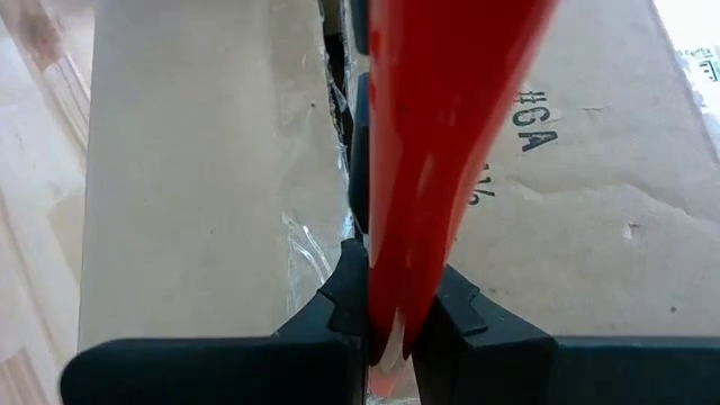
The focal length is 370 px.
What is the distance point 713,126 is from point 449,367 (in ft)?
0.92

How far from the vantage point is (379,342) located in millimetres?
81

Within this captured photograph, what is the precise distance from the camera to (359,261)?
0.295 feet

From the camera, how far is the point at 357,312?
0.07 m

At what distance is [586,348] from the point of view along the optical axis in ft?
0.12

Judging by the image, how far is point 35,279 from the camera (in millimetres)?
317

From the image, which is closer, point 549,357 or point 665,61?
point 549,357

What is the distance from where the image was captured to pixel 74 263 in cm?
31.2

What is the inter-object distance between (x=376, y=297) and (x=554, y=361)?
1.72 inches

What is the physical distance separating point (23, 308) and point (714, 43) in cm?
56.8

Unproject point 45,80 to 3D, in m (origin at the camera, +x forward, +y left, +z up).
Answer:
(0.358, 0.308, 0.122)

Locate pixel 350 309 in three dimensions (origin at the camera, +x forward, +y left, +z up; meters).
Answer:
(0.066, 0.001, -0.019)

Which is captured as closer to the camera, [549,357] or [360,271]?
[549,357]

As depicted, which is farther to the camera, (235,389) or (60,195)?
(60,195)

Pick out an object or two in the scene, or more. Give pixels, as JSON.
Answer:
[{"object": "slit", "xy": [335, 102]}, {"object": "red utility knife", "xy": [439, 135]}]

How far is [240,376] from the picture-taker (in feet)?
0.12

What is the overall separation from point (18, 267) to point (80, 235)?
2.64 inches

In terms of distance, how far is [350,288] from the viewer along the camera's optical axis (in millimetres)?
75
